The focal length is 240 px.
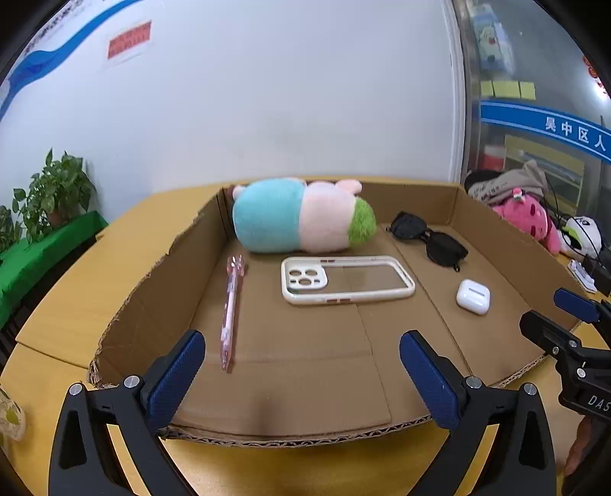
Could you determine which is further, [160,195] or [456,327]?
[160,195]

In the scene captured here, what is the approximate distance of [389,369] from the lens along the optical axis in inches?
6.59

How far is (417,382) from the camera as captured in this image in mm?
85

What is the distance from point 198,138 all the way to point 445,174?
103.9cm

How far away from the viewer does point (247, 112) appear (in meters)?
0.68

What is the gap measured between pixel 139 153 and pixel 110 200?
0.854 ft

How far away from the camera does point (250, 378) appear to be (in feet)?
0.54

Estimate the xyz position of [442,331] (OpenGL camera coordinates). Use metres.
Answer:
(0.136, -0.067, -0.195)

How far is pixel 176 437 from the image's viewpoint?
103mm

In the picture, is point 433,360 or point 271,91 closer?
point 433,360

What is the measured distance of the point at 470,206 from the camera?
33.1 centimetres

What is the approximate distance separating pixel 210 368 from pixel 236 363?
0.02 m

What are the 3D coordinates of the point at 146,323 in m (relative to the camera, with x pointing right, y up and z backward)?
(-0.115, -0.045, -0.142)

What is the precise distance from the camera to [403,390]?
14.8 centimetres

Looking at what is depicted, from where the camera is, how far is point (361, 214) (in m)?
0.27

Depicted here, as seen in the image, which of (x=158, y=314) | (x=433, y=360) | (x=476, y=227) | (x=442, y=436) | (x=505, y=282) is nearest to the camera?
(x=433, y=360)

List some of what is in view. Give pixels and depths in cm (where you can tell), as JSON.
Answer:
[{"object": "cream-rimmed clear phone case", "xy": [347, 280]}, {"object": "shallow brown cardboard tray", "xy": [451, 198], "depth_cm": 38.4}, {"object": "slim pink pen", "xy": [231, 313], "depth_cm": 21.3}, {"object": "round yellow wooden table", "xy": [114, 244], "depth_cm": 39.9}]

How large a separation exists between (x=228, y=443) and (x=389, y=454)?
103mm
